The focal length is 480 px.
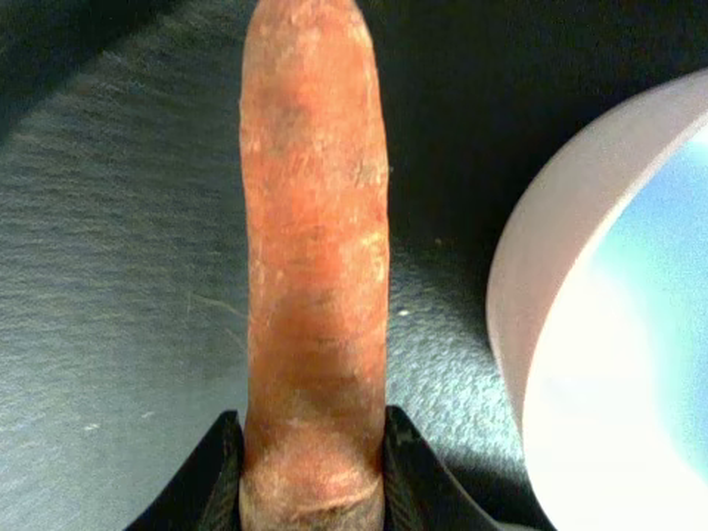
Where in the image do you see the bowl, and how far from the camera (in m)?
[581,221], 0.084 m

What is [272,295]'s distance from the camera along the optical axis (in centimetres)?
8.0

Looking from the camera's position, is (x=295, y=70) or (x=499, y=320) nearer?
(x=295, y=70)

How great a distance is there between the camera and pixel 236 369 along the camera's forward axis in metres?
0.131

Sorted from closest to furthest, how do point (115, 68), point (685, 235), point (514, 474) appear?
point (115, 68) → point (685, 235) → point (514, 474)

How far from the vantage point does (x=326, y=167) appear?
77 mm

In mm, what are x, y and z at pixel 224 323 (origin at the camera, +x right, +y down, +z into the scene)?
(-35, 16, 126)

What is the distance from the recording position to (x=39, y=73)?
0.096 meters

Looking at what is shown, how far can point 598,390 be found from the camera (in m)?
0.147

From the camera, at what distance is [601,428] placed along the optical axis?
14.6cm

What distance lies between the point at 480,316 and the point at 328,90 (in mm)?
84

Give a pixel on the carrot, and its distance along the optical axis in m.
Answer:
(316, 221), 0.077 m

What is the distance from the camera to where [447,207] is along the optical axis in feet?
0.405

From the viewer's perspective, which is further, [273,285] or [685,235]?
[685,235]

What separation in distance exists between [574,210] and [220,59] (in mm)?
79

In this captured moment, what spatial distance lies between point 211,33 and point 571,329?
122 millimetres

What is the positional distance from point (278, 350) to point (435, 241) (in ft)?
0.201

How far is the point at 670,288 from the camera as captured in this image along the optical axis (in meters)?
0.139

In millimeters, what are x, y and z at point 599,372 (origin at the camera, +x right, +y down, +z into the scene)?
(72, 32, 146)
